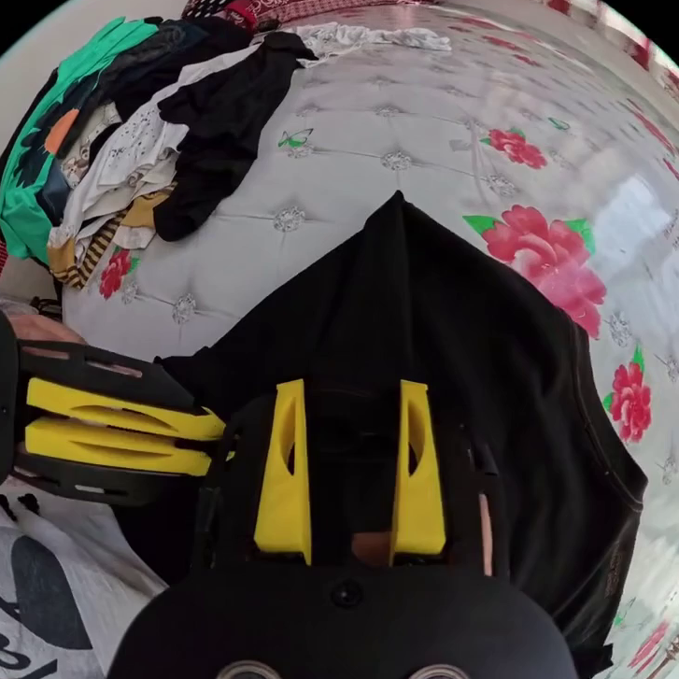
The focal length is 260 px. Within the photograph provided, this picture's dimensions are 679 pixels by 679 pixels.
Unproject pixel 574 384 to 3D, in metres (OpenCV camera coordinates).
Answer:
(0.186, 0.025, 0.156)

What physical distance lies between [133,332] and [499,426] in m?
0.39

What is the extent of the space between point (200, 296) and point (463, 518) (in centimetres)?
28.9

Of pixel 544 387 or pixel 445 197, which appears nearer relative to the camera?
pixel 544 387

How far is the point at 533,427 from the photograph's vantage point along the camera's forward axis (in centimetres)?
15.3

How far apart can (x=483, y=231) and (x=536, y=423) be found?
18.1cm

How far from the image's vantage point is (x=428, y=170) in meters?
0.26

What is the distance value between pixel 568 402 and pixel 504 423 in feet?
0.20

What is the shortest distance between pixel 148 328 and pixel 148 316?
16mm

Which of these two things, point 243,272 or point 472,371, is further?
point 243,272

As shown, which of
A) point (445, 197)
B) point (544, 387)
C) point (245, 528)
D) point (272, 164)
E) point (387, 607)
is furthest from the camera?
point (272, 164)

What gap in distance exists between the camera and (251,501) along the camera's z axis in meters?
0.06

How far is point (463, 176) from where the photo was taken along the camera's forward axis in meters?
0.25

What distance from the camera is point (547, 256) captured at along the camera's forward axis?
0.21 meters

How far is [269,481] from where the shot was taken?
2.65 inches

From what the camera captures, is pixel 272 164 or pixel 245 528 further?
pixel 272 164

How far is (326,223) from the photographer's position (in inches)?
10.01

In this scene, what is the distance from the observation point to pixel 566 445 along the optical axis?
0.472 feet

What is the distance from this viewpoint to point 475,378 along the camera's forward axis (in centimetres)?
17.2

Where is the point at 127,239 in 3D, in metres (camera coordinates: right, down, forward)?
(-0.320, -0.171, 0.320)

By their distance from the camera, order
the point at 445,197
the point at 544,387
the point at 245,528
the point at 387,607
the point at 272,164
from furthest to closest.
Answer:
the point at 272,164 → the point at 445,197 → the point at 544,387 → the point at 245,528 → the point at 387,607

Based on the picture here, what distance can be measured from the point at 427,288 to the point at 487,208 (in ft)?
0.43

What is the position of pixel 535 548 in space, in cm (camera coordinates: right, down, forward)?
(15.7, 15.2, 12.5)
